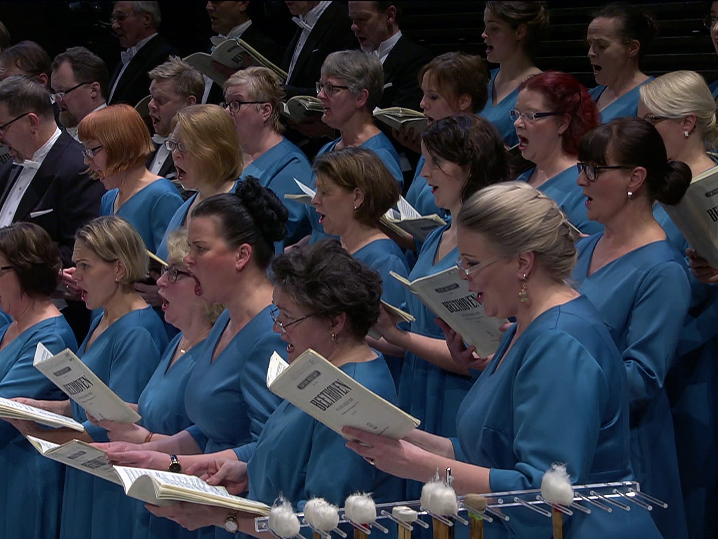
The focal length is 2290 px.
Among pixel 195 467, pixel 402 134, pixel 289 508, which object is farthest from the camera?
pixel 402 134

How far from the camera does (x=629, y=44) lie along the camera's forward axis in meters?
8.92

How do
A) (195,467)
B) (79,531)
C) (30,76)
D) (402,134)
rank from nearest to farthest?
(195,467) < (79,531) < (402,134) < (30,76)

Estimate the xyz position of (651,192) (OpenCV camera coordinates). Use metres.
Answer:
(0.77, -0.20, 6.07)

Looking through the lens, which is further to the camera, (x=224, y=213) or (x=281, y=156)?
(x=281, y=156)

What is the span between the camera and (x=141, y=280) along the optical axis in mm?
7916

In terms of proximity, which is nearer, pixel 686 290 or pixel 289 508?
pixel 289 508

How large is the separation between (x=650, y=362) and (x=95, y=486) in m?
2.14

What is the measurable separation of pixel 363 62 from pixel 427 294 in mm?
3829

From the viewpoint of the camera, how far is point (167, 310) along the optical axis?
22.9 feet

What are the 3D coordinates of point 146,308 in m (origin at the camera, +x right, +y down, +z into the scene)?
(-0.70, 0.13, 7.57)

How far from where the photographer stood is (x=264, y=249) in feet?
21.4

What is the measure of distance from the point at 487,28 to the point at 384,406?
5.27 m

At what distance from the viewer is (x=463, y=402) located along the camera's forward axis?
16.7 ft

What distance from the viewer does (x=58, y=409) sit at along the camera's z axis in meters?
7.83

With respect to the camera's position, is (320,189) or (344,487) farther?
(320,189)

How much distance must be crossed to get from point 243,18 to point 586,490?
8577 millimetres

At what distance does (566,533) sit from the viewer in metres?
4.55

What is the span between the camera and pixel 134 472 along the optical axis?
207 inches

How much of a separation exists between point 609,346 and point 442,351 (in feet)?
6.79

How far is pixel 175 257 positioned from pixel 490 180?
3.19 feet

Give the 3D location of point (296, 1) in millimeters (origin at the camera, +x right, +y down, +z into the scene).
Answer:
(-318, -1360, 11623)

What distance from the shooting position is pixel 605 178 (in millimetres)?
6021
